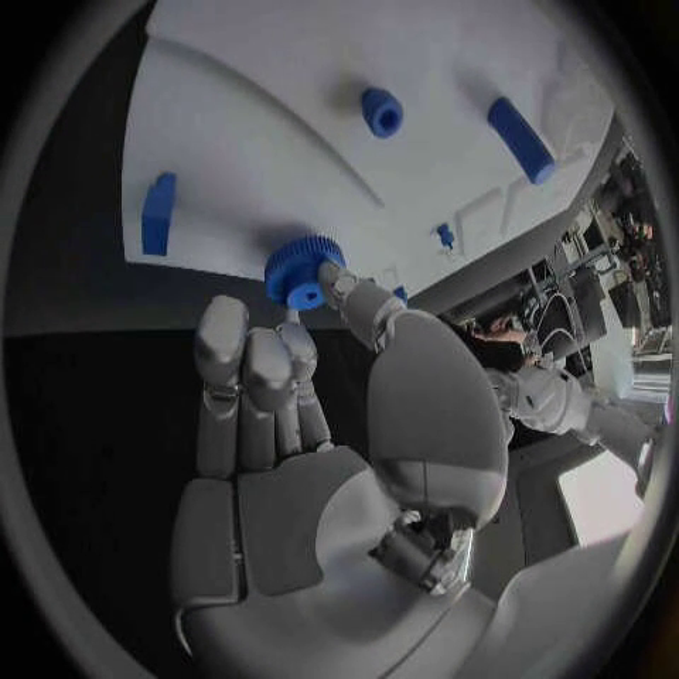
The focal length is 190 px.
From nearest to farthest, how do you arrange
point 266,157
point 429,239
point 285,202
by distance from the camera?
1. point 266,157
2. point 285,202
3. point 429,239

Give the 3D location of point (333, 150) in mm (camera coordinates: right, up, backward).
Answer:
(-1, 76, -78)

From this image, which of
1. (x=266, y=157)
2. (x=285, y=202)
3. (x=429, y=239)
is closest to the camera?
(x=266, y=157)

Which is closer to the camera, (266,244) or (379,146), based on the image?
(379,146)

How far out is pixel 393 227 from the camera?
0.15 meters

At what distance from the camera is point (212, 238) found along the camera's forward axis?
102mm

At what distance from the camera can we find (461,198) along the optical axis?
126 mm

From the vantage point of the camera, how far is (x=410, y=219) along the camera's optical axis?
145 millimetres

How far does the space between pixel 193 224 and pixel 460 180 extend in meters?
0.18

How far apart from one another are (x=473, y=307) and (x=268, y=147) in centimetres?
157.0

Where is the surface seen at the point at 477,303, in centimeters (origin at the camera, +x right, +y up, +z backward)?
(106.8, 21.6, -118.2)

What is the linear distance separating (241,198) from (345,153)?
59 mm

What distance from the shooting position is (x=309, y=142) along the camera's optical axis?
71mm

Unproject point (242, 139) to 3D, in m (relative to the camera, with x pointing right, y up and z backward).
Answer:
(-0.040, 0.069, -0.059)

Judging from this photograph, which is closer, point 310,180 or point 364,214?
point 310,180

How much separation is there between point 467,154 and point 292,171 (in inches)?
4.37

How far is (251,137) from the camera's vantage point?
61mm

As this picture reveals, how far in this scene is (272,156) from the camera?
7.2cm

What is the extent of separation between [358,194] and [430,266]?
0.595 feet

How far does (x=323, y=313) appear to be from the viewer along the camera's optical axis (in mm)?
306

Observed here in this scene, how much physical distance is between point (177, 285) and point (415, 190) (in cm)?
19.9

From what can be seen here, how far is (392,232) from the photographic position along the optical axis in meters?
0.16

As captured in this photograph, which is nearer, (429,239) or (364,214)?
(364,214)
